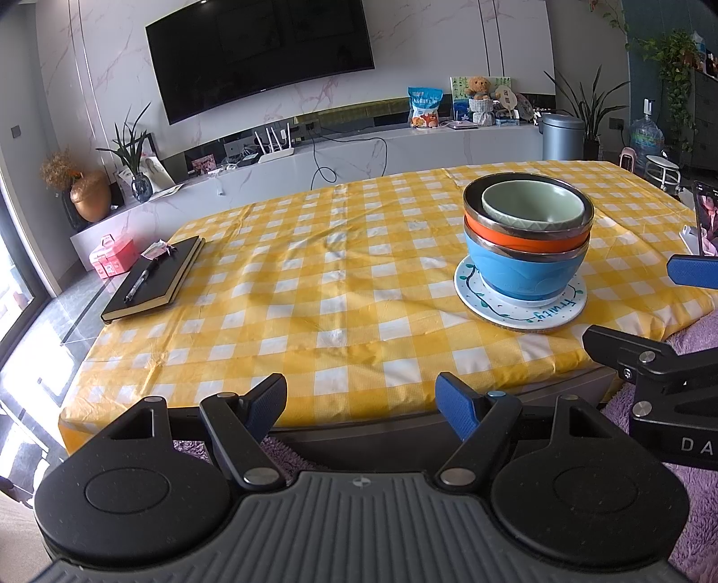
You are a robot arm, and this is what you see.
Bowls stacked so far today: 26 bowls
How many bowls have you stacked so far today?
I have stacked 26 bowls so far today.

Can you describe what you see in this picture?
I see a table with a yellow and white checked cloth, holding a stack of bowls on a plate and a black notebook, with a large TV on the wall behind and black gripper parts in the foreground.

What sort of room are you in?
A living room

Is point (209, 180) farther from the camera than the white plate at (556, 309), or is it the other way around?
Point (209, 180)

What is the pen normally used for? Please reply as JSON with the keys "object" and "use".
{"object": "pen", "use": "writing"}

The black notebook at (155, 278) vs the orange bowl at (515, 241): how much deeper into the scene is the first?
24 centimeters

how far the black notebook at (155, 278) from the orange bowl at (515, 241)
54 centimeters

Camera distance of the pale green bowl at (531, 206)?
31 centimeters

